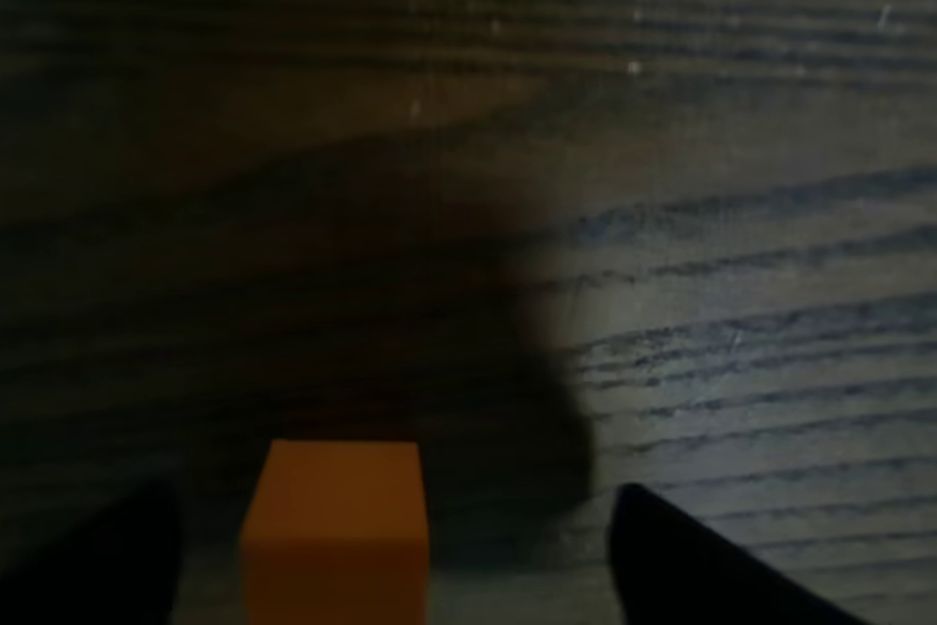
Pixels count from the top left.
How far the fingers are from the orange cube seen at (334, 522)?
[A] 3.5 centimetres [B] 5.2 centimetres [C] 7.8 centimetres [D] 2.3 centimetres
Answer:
D
